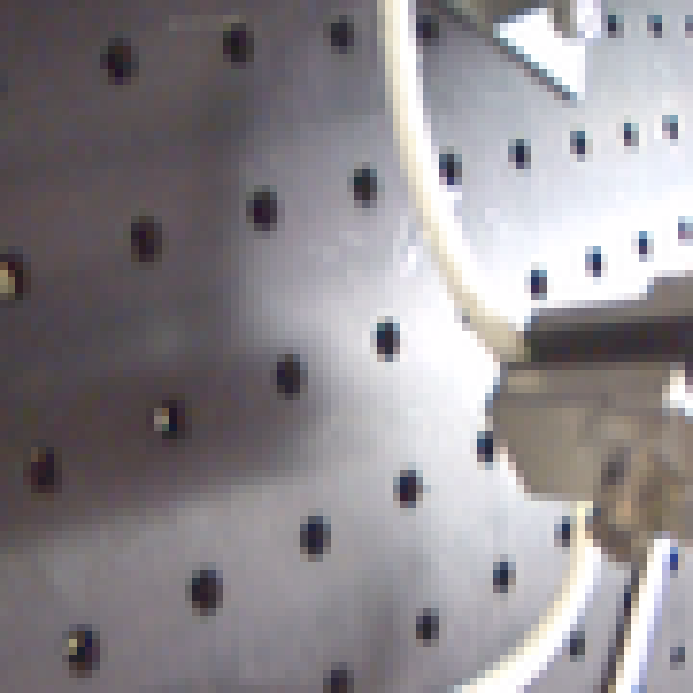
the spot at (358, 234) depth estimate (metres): 0.168
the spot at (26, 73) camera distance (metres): 0.129
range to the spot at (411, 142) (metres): 0.144
